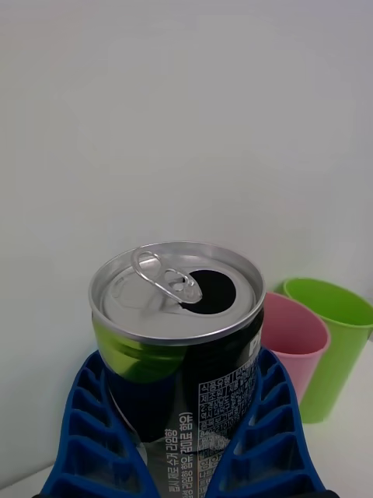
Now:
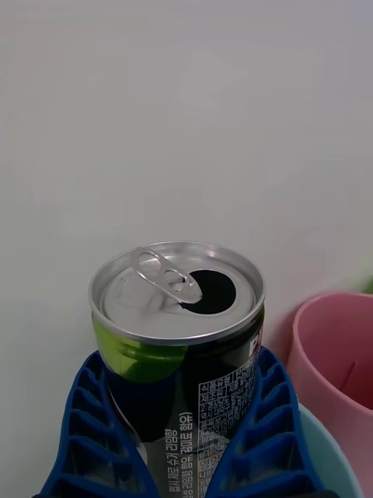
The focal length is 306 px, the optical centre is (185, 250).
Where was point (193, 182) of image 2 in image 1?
[163, 194]
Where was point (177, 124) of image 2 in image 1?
[159, 161]
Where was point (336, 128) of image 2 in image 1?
[249, 177]
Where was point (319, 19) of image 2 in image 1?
[238, 119]
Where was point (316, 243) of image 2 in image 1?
[237, 249]
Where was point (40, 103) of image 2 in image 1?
[93, 140]
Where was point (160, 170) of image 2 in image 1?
[146, 184]
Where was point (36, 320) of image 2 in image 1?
[62, 262]
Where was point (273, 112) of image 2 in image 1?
[212, 162]
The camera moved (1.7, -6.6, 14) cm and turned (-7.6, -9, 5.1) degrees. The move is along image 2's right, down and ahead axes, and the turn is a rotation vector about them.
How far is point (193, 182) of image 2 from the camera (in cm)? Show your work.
Match in image 1: (163, 194)
Lens distortion: small
Corrected for the turn = (163, 194) rotated by (7.6, 9, -5.1) degrees = (204, 151)
Disparity in y = 151 − 182 = -31 px
Pixels from centre = 151 − 250 = -99 px
Depth = (focal length × move down − pixels from centre × move ahead) / disparity = (306 × (-6.6) − (-99) × 14) / (-31) = (-2019.6 − (-1386)) / (-31) = -633.6 / (-31) = 20.4 cm
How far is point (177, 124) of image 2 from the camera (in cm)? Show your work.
Match in image 1: (159, 161)
Lens distortion: small
Corrected for the turn = (159, 161) rotated by (7.6, 9, -5.1) degrees = (197, 116)
Disparity in x = 197 − 177 = 20 px
Pixels from centre = 197 − 185 = 12 px
Depth = (focal length × move right − pixels from centre × move ahead) / disparity = (306 × 1.7 − 12 × 14) / 20 = (520.2 − 168) / 20 = 352.2 / 20 = 17.6 cm
